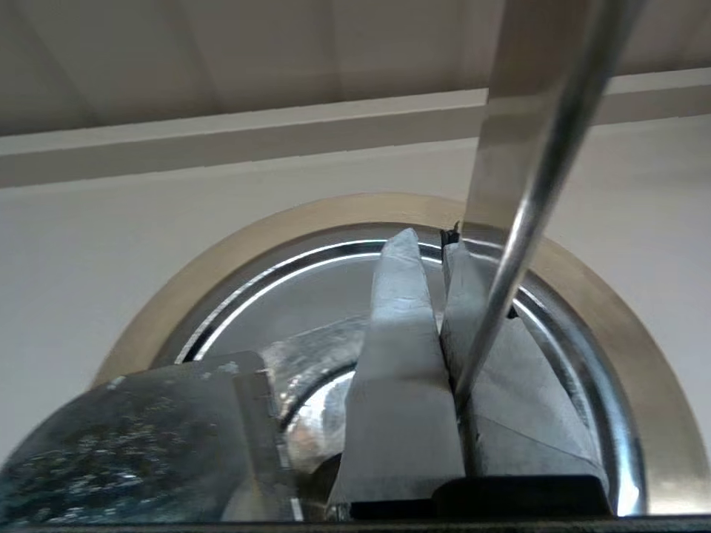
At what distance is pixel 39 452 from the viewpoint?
167mm

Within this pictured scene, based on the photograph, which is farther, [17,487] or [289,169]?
[289,169]

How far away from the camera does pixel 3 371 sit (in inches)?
10.63

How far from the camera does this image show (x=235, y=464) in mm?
175

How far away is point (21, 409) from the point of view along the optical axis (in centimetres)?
26.0

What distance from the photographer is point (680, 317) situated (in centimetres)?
25.7

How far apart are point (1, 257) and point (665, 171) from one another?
42.1cm

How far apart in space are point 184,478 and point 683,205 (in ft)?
1.034

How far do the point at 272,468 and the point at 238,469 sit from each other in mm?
13

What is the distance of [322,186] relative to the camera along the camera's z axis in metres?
0.309

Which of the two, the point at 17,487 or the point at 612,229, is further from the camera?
the point at 612,229

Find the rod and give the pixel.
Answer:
[543, 149]

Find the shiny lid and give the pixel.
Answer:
(320, 289)

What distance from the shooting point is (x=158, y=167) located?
12.63 inches

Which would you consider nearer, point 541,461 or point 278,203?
point 541,461

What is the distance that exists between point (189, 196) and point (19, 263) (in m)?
0.105

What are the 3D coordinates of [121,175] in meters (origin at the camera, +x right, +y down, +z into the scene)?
(-0.152, -0.060, 0.325)

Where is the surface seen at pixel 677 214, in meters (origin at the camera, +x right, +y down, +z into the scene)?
(0.205, -0.033, 0.285)

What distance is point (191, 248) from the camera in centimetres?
29.6
